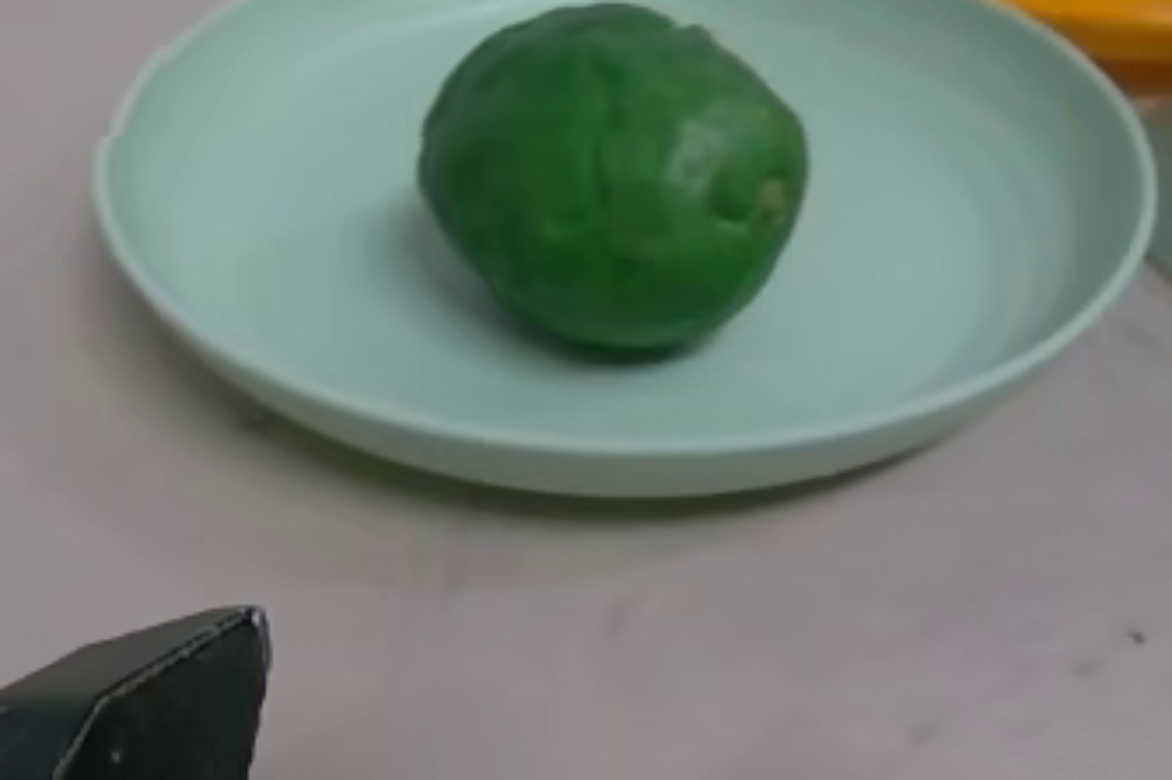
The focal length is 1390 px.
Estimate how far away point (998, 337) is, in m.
0.231
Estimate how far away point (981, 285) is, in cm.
24.1
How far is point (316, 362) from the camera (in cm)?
22.2
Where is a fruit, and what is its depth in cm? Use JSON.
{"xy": [606, 162], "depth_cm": 20.3}
